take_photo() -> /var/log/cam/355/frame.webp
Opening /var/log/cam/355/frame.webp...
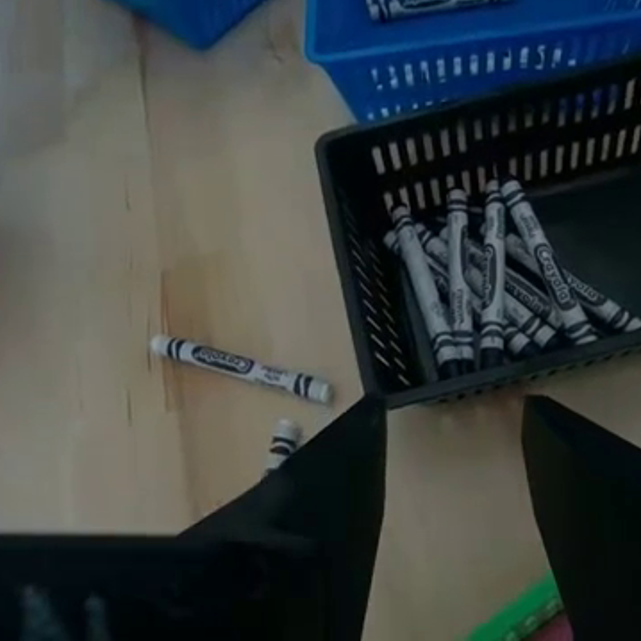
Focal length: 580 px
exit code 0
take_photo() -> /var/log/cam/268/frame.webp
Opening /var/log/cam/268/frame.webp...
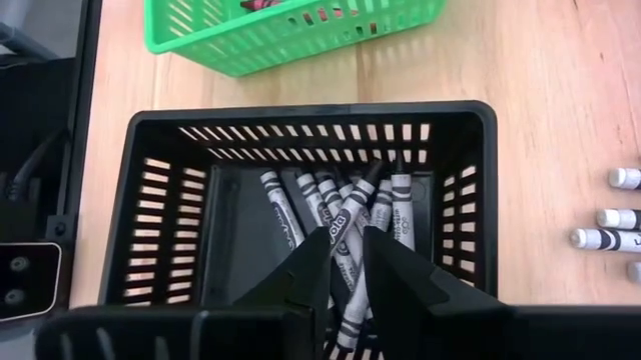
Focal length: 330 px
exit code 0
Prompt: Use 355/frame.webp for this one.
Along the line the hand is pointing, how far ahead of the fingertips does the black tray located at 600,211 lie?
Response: 15.7 centimeters

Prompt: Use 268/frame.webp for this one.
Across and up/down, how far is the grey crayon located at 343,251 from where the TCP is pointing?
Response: left by 0.0 centimeters and down by 2.7 centimeters

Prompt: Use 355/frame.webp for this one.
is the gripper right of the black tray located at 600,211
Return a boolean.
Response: false

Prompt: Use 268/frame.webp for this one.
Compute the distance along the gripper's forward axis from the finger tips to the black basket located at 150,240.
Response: 4.0 centimeters

